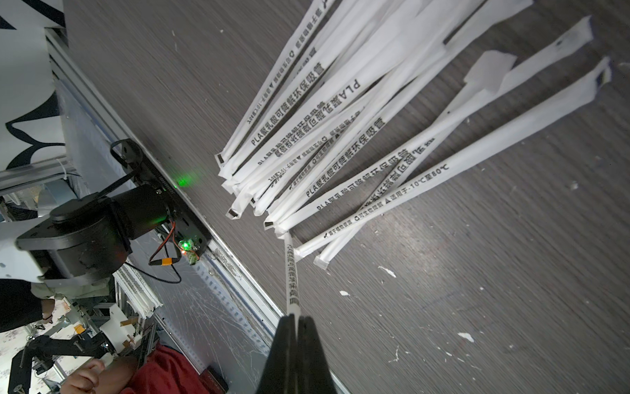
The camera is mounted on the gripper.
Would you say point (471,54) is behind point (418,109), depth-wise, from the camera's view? No
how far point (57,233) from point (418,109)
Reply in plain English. About 35.7 centimeters apart.
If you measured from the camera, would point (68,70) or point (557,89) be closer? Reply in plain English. Point (557,89), it seems.
